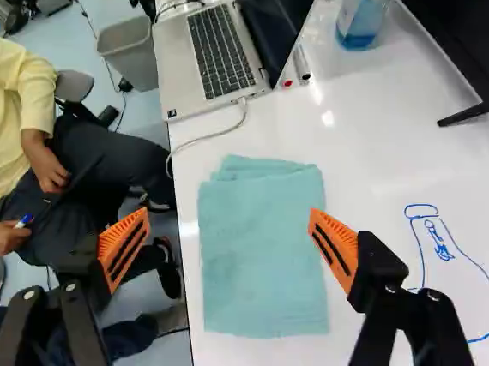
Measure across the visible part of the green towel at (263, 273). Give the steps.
Actual span ≈ 24.8 cm
Endpoints: (260, 159), (265, 338)
Span in pixels = √((265 − 260)² + (338 − 159)²) = 179 px
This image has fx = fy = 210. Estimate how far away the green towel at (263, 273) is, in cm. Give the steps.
Depth = focal length × actual span / span in pixels = 210 × 24.8 / 179 = 29.1 cm
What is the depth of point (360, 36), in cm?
37.3
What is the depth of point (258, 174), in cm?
33.2
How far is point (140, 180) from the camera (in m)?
0.627
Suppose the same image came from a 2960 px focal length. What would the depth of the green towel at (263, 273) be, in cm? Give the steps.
Depth = focal length × actual span / span in pixels = 2960 × 24.8 / 179 = 410.1 cm
